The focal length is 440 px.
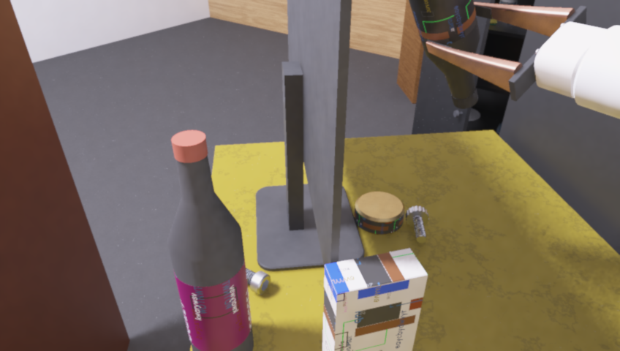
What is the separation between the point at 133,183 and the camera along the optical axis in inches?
80.49

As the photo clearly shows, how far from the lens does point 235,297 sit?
47.5 cm

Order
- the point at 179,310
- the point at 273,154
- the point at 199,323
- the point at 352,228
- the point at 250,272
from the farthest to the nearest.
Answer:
the point at 179,310 > the point at 273,154 > the point at 352,228 > the point at 250,272 > the point at 199,323

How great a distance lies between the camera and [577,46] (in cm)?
35.7

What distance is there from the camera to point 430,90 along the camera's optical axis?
1.861 m

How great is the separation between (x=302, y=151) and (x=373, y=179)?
0.889ft

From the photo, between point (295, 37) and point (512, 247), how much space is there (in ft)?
1.589

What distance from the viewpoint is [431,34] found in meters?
0.455

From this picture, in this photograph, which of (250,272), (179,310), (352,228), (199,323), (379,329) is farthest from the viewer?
(179,310)

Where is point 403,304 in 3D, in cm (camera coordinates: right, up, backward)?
(9.2, -12.7, -43.5)

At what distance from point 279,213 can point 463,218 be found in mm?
326

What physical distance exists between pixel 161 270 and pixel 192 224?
1.267 meters

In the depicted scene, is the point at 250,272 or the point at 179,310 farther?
the point at 179,310

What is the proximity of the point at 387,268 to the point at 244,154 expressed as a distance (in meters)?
0.596

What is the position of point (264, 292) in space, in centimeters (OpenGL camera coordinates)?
(-6.6, -16.7, -63.2)

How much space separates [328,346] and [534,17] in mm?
387

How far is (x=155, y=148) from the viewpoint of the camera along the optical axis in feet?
7.589

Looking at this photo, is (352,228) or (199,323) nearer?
(199,323)

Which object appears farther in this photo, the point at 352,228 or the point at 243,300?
the point at 352,228

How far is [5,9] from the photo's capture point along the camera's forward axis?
2.567 ft

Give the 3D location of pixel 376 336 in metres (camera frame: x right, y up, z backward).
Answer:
(0.069, -0.165, -0.452)

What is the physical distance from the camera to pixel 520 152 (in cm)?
100.1

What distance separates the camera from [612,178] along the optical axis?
74.2cm
